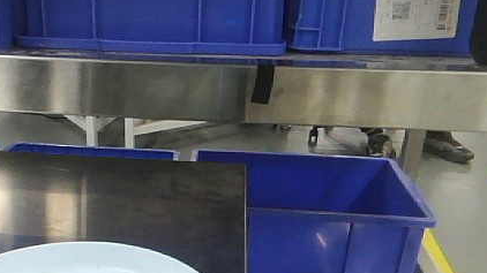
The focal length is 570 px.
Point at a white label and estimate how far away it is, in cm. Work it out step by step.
Pixel: (416, 7)
Opposite edges: (375, 9), (460, 5)
Span in the image = √((460 - 375)² + (9 - 5)²) = 85 px
Real span ≈ 9.6 cm
Depth = focal length × real span / span in the image = 570 × 9.6 / 85 = 64.4 cm
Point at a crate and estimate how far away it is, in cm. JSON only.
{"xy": [332, 17], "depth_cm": 69.8}
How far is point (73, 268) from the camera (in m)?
0.39
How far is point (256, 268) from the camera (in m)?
1.08
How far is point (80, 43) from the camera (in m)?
0.73
